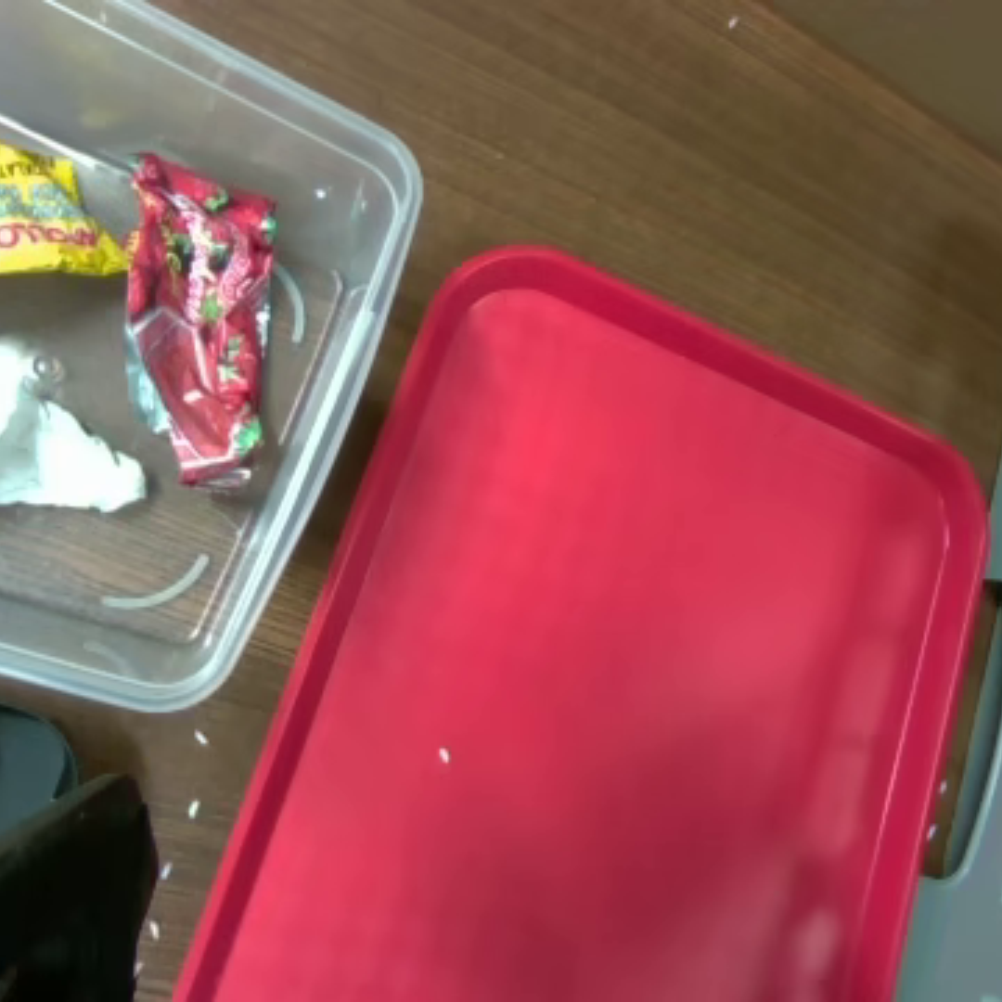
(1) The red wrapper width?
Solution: about 4.7 cm
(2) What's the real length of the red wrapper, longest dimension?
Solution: about 10.8 cm
